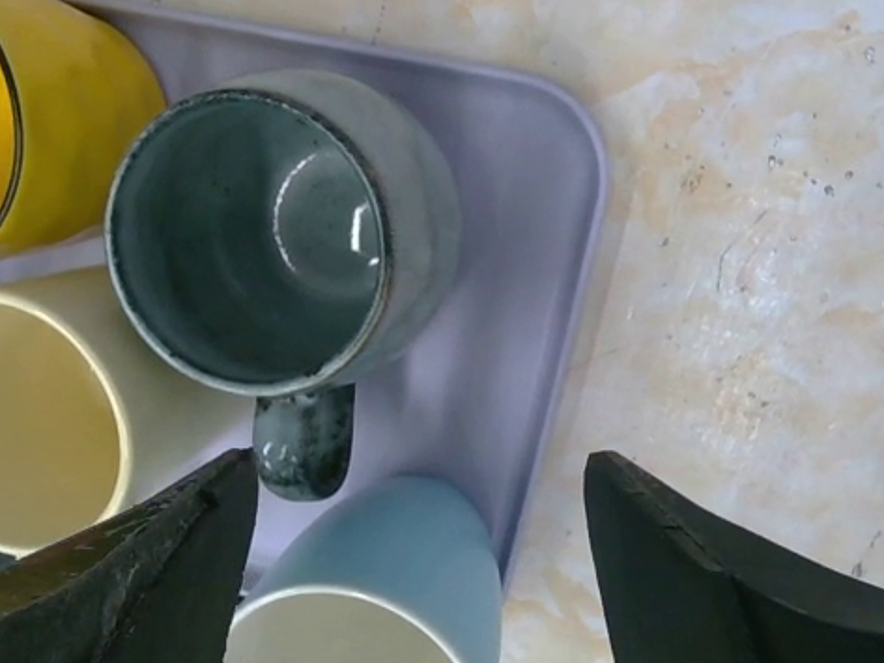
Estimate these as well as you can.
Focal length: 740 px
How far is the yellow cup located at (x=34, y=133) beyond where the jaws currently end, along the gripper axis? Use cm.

9cm.

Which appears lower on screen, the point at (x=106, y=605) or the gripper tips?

The point at (x=106, y=605).

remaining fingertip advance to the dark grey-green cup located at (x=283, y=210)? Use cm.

13cm.

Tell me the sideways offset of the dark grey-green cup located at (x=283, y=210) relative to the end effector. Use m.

0.05m left.

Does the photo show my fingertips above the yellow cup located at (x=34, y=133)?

No.

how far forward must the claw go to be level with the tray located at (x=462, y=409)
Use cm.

9cm.

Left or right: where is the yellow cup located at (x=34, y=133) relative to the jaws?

Left.

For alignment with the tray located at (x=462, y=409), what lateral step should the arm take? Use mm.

13mm right.

